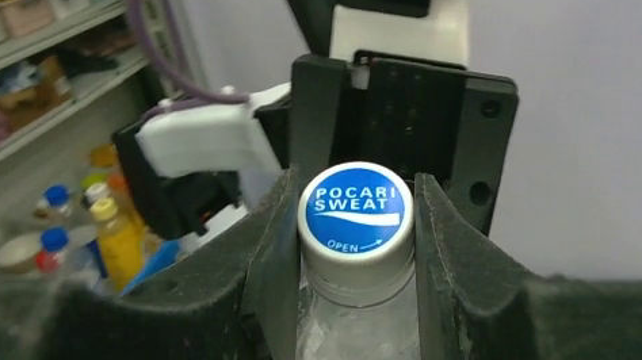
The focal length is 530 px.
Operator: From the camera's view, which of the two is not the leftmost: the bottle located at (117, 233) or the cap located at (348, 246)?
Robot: The cap
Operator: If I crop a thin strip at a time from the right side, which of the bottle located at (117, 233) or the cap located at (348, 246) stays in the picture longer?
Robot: The bottle
